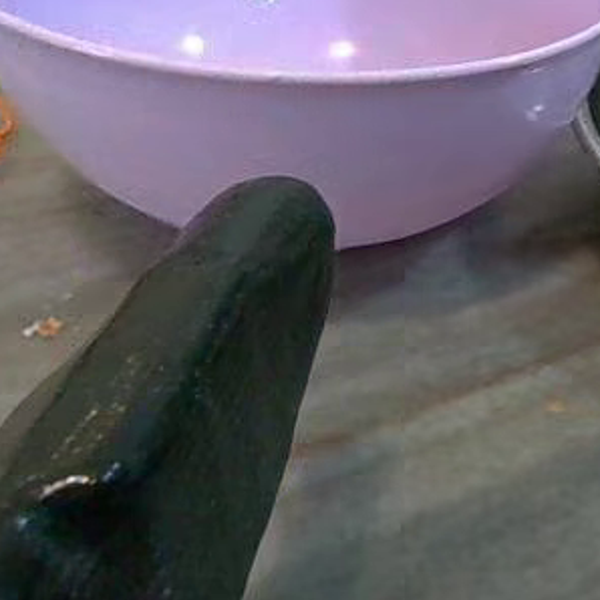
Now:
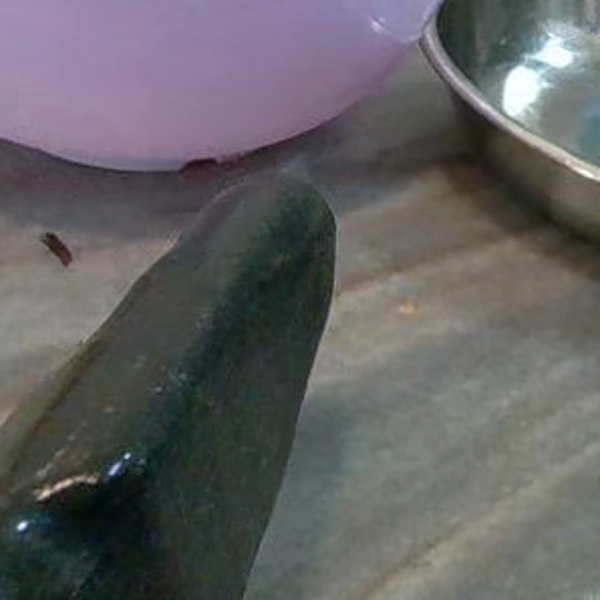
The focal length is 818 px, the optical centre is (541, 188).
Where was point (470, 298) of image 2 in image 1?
out of view
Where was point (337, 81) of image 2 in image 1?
[489, 172]
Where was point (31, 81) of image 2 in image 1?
[207, 181]
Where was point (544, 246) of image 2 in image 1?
out of view
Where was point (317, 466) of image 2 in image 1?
[464, 583]
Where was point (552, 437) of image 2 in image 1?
out of view
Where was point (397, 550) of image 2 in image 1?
out of view
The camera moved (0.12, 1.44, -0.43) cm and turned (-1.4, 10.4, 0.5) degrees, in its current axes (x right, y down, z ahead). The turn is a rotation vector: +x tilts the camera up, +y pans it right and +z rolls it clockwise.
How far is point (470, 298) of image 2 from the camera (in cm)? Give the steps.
Same point in image 1: out of view, so can't triangulate
Depth ~ 16.6 cm
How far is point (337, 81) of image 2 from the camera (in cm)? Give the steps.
Same point in image 1: (489, 172)
Lens distortion: small
Corrected for the turn = (489, 172) rotated by (1.4, -10.4, -0.5) degrees = (336, 152)
Shift in y = 152 - 81 = 71 px
Pixels from centre = 152 - 188 = -36 px
Depth = (focal length * move down - pixels from centre * move ahead) / shift = (818 * 1.44 - (-36) * (-0.43)) / 71 = (1177.92 - 15.48) / 71 = 1162.44 / 71 = 16.4 cm
